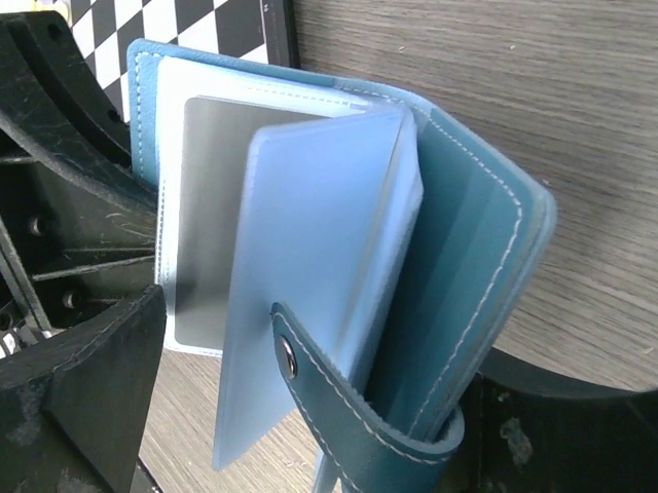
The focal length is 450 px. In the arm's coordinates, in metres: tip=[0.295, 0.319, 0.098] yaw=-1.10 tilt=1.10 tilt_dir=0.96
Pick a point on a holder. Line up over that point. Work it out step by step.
Holder: pixel (467, 256)
Going straight down, the gripper lands at: (389, 287)
Gap right in the picture: about 0.076 m
Gap up in the picture: about 0.014 m
Picture right, in the arm's axes = (cos(yaw), sin(yaw)) = (cos(-1.10), sin(-1.10)) = (0.454, -0.891)
Picture up, in the arm's axes = (-sin(yaw), cos(yaw)) = (0.891, 0.454)
Move = gap right * picture right + gap up * picture up = 0.076 * (0.454, -0.891) + 0.014 * (0.891, 0.454) = (0.047, -0.061) m
Target = tip + move = (0.295, 0.319) + (0.047, -0.061) = (0.342, 0.258) m
Distance to move = sqrt(0.047^2 + (-0.061)^2) = 0.077 m
Lined up before moving (within 0.02 m)? 0.077 >= 0.02, so no
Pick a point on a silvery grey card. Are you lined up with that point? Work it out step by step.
Silvery grey card: pixel (206, 205)
Going straight down, the gripper lands at: (389, 287)
Gap right in the picture: about 0.003 m
Gap up in the picture: about 0.029 m
Picture right, in the arm's axes = (cos(yaw), sin(yaw)) = (cos(-1.10), sin(-1.10)) = (0.454, -0.891)
Picture up, in the arm's axes = (-sin(yaw), cos(yaw)) = (0.891, 0.454)
Move = gap right * picture right + gap up * picture up = 0.003 * (0.454, -0.891) + 0.029 * (0.891, 0.454) = (0.027, 0.010) m
Target = tip + move = (0.295, 0.319) + (0.027, 0.010) = (0.322, 0.329) m
Distance to move = sqrt(0.027^2 + 0.010^2) = 0.029 m
Lined up (within 0.02 m)? 0.029 >= 0.02, so no
